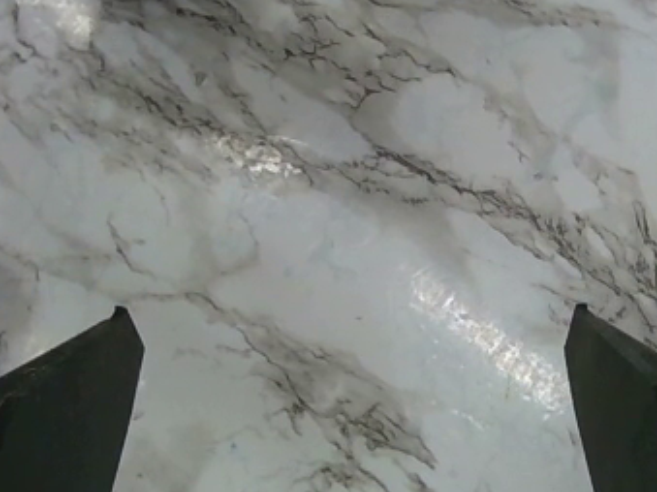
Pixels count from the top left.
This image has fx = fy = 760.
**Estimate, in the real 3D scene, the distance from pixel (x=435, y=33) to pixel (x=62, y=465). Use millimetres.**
291 mm

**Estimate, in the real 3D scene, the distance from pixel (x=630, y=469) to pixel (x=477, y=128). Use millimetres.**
262 mm

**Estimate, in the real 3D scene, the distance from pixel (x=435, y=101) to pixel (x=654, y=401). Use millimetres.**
272 mm

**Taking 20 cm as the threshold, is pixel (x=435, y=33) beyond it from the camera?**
Yes

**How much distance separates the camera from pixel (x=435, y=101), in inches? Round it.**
14 in

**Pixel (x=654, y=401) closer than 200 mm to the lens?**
Yes

